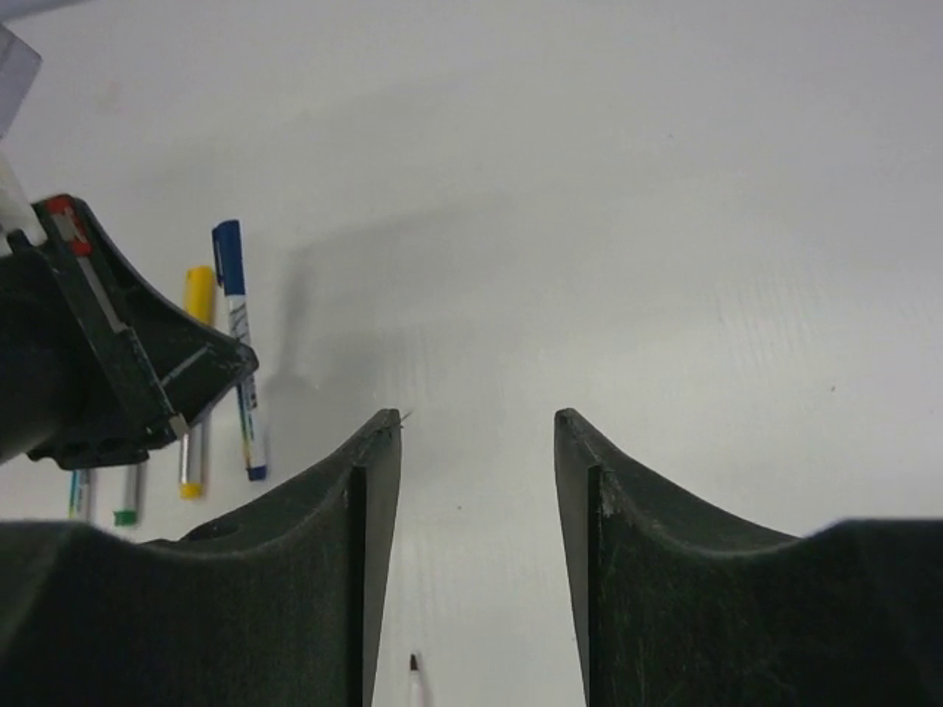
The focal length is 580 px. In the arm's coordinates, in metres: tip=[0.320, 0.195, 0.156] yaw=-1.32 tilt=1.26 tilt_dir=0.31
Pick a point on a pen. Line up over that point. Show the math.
Pen: pixel (227, 239)
Where the gripper would land: (542, 496)
Error right in the picture ≈ -0.157 m
Error up in the picture ≈ 0.133 m
Picture right, in the arm's axes = (cos(yaw), sin(yaw)) = (cos(-1.32), sin(-1.32)) = (0.248, -0.969)
Picture up, in the arm's axes = (-sin(yaw), cos(yaw)) = (0.969, 0.248)
Move = error right × picture right + error up × picture up = -0.157 × (0.248, -0.969) + 0.133 × (0.969, 0.248) = (0.090, 0.185) m
Target = tip + move = (0.320, 0.195) + (0.090, 0.185) = (0.410, 0.380) m
Length of the move = √(0.090² + 0.185²) = 0.206 m
Lined up already (within 0.02 m)? 0.206 ≥ 0.02, so no
